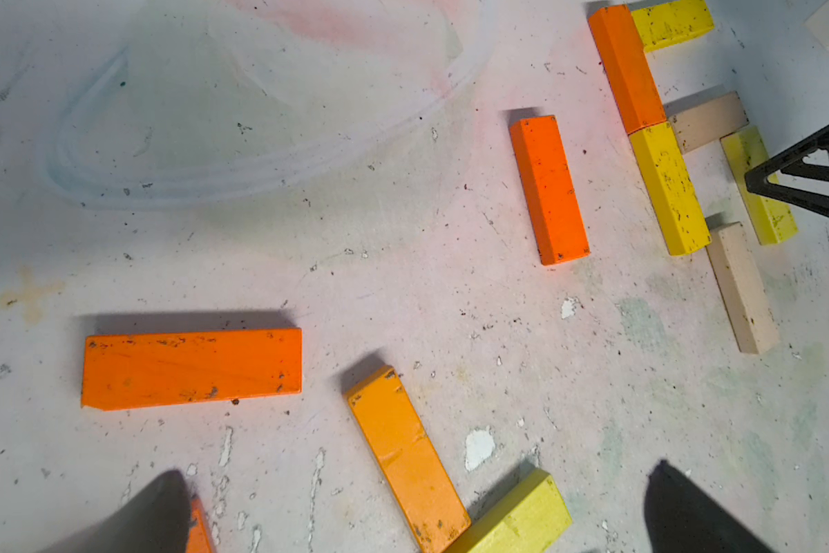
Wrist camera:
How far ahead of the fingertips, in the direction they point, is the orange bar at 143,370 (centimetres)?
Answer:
Looks like 8.7 centimetres.
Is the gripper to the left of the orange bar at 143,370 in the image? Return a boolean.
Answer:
False
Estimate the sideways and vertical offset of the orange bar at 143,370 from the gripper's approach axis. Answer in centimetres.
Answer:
Move 11.8 centimetres left and 6.1 centimetres down.
